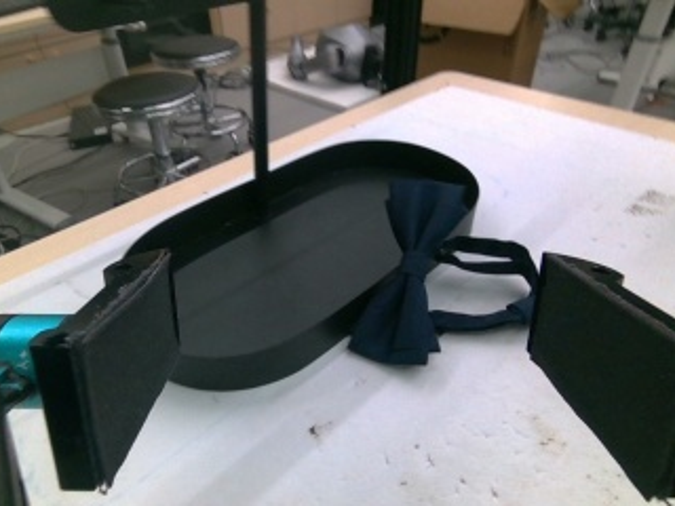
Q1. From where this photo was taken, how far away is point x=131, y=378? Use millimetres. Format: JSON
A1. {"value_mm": 75}

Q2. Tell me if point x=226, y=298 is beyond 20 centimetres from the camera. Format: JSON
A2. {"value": true}

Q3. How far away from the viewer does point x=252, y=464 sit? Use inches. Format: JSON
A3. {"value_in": 8.6}

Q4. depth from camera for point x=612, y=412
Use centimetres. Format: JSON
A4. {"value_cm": 7.9}

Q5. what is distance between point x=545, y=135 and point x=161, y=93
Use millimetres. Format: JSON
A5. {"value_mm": 1120}

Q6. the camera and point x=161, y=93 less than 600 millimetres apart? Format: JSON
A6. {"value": false}

